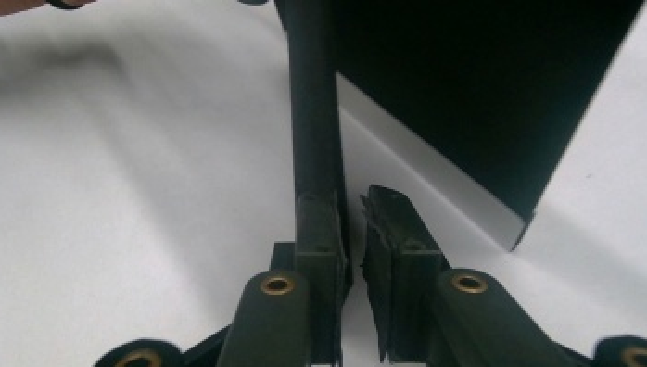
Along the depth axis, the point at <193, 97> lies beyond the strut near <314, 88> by 5.3 inches.
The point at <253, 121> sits 8.4 inches from the camera.
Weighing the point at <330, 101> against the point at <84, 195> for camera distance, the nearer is the point at <330, 101>.
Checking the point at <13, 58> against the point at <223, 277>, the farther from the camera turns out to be the point at <13, 58>.
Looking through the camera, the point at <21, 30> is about 10.7 inches away.
